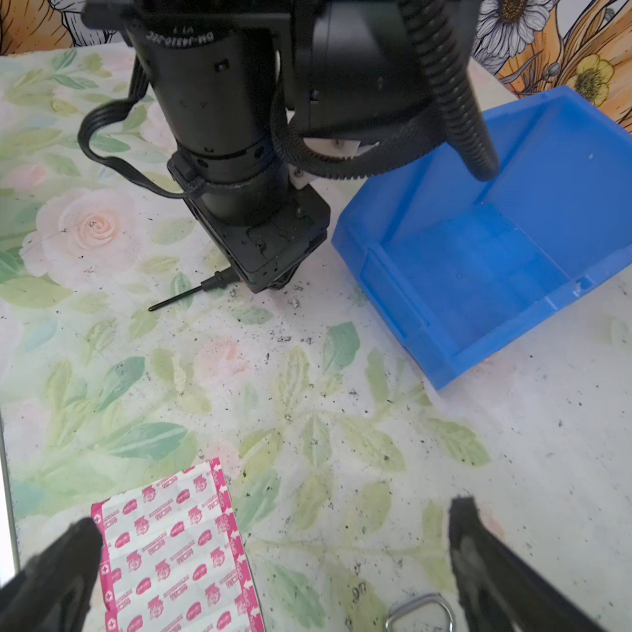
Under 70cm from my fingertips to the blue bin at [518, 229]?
Yes.
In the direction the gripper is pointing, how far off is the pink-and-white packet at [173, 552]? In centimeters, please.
8.2
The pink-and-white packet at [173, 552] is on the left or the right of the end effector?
left
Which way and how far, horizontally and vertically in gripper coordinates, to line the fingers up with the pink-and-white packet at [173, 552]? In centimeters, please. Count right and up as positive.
-6.3, -13.2
